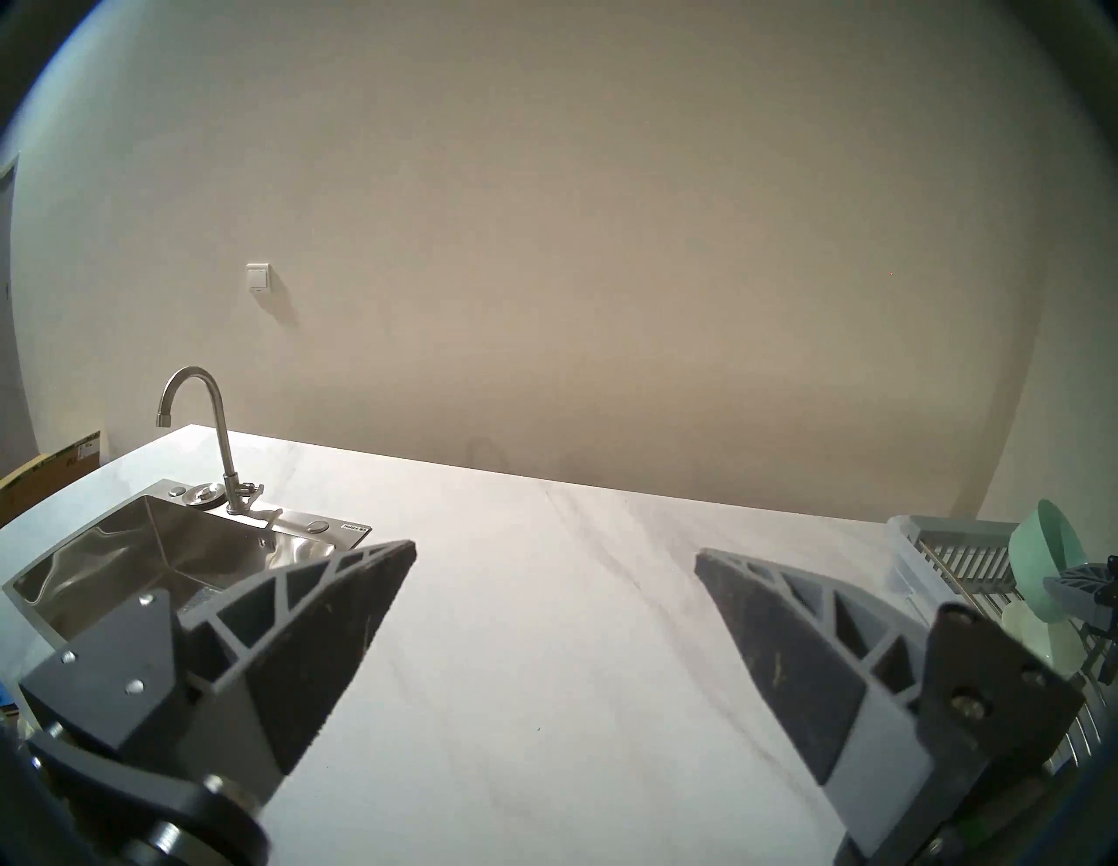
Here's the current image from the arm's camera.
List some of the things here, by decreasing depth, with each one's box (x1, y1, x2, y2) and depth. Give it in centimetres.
- white wall switch: [247, 263, 270, 294], 111.1 cm
- metal faucet: [156, 366, 258, 515], 71.2 cm

